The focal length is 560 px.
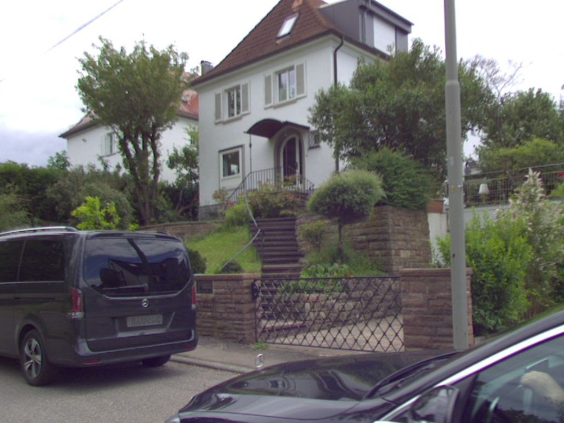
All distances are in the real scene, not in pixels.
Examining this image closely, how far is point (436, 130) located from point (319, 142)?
7736 millimetres

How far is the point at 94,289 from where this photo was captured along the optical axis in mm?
6393

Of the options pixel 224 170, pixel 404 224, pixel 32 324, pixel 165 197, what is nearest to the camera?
pixel 32 324

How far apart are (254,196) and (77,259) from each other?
1445 cm

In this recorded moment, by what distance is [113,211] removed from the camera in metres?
17.3

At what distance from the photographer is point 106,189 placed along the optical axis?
19779mm

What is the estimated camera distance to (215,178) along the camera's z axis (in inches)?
1027

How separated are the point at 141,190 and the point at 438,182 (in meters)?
14.5

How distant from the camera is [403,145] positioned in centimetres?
1559

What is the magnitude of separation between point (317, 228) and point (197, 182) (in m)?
19.5

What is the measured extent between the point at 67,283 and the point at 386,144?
11992 mm

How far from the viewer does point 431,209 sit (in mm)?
16026

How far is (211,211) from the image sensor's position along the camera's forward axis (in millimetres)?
25751

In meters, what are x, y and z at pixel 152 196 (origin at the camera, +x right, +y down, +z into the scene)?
(-5.70, -0.62, 24.94)

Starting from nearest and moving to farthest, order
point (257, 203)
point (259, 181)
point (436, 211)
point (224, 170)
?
point (436, 211), point (257, 203), point (259, 181), point (224, 170)

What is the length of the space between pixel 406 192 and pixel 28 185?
1640 cm

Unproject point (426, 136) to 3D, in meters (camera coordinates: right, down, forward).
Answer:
(3.91, -1.97, 15.18)

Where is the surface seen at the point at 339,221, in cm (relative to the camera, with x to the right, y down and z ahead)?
(157, 28, 1509)

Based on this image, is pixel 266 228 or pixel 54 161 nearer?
pixel 266 228

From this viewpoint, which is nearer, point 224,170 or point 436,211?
point 436,211

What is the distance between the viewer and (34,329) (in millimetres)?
7078

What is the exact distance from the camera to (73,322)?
619cm

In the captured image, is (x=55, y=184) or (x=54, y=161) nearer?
(x=55, y=184)
